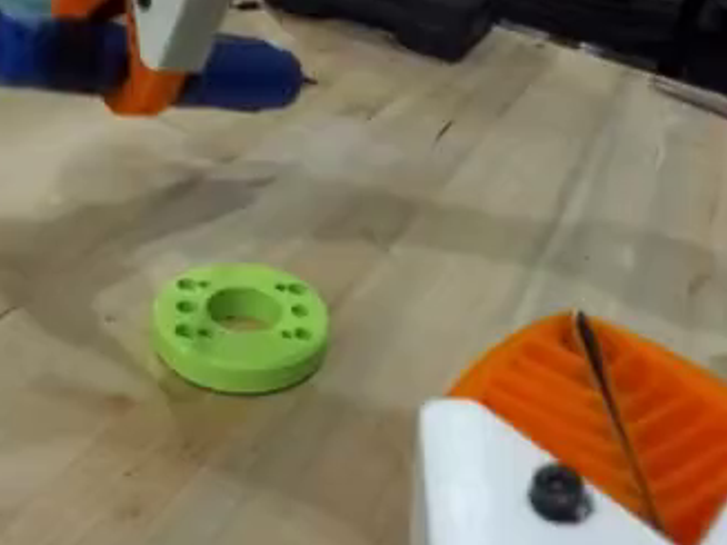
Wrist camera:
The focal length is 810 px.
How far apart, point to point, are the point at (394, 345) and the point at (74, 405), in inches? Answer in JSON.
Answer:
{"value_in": 6.6}
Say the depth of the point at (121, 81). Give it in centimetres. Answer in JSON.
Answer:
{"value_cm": 41.8}
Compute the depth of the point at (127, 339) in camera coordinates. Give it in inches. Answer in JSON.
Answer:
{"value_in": 16.3}
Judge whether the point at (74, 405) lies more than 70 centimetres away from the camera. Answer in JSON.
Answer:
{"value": false}
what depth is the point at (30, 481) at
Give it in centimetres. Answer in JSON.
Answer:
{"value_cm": 33.4}
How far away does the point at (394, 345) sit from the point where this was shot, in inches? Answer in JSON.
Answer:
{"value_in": 17.6}
